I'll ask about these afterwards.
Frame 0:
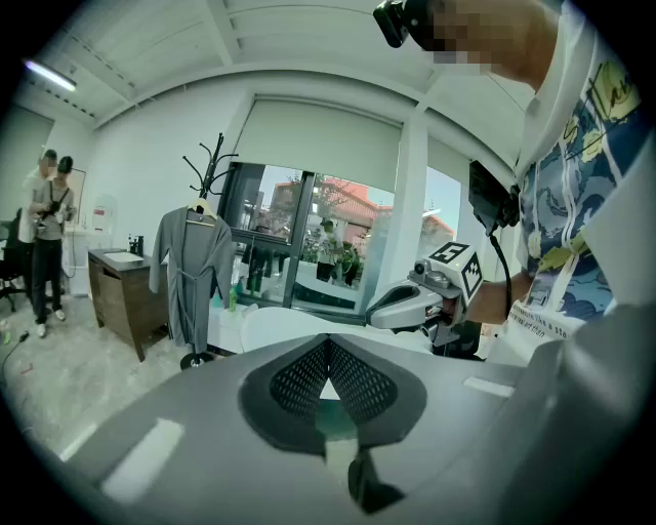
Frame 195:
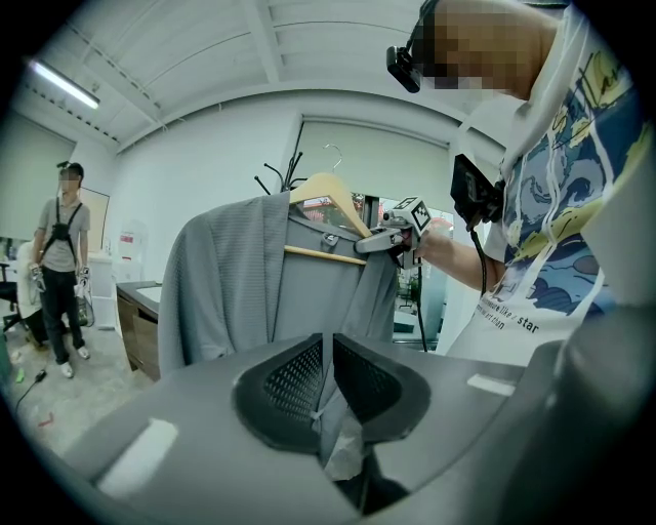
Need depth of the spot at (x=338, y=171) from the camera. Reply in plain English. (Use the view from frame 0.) Maybe 123 centimeters.
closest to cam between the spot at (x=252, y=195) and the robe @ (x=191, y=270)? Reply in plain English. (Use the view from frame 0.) The robe @ (x=191, y=270) is closer to the camera.
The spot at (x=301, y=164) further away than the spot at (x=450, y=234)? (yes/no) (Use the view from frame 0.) no
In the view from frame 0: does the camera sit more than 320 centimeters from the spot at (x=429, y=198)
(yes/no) no
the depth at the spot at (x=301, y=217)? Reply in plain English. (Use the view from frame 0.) It's roughly 130 centimeters from the lens.
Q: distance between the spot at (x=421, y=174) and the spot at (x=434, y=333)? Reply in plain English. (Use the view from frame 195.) About 162 centimeters apart.
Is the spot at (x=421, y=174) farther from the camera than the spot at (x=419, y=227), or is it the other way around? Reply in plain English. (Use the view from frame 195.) Probably the spot at (x=421, y=174).
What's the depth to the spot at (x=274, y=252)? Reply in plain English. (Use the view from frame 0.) 135 centimeters, roughly.
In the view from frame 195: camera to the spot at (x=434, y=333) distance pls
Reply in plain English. Somewhere near 139 centimeters.
